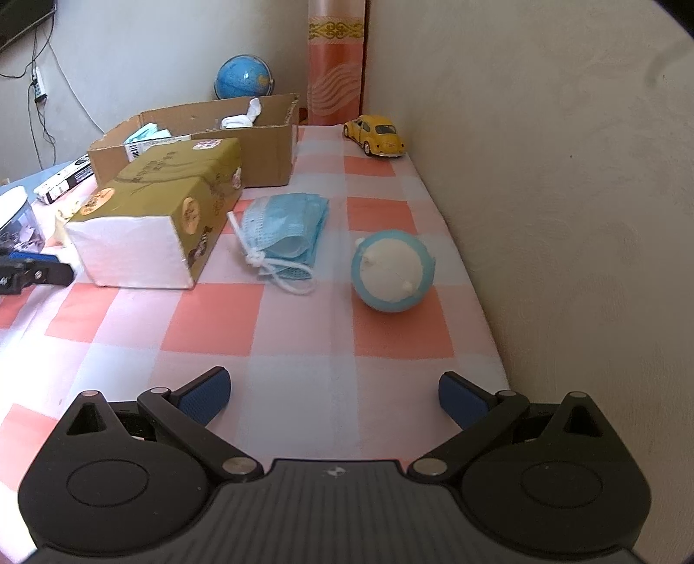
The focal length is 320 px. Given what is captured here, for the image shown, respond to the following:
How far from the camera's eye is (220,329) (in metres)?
0.177

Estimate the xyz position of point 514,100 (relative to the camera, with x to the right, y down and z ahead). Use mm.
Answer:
(109, -120, 149)

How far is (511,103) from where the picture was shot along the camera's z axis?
0.152 metres

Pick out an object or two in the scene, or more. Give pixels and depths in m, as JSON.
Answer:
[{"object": "yellow toy car", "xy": [377, 134], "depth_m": 0.353}, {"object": "blue-and-white soft ball", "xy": [392, 270], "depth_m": 0.160}, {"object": "folded blue mask", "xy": [286, 229], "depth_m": 0.190}]

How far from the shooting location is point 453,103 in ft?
0.772

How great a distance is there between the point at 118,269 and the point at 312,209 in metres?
0.143

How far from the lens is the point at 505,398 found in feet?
0.282

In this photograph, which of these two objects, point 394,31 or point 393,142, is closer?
point 393,142

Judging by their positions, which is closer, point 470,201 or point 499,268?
point 499,268

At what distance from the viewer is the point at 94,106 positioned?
37.31 inches

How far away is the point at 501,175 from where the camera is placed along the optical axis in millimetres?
177

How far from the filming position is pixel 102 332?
0.556ft

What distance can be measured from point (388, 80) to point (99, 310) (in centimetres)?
55.0

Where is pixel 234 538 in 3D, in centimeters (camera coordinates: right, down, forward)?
(-1.6, 3.7, 3.8)

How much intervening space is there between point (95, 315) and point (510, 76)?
0.318 meters

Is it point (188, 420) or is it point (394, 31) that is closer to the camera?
point (188, 420)

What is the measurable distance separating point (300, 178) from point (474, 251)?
190 millimetres

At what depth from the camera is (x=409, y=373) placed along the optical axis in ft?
0.524
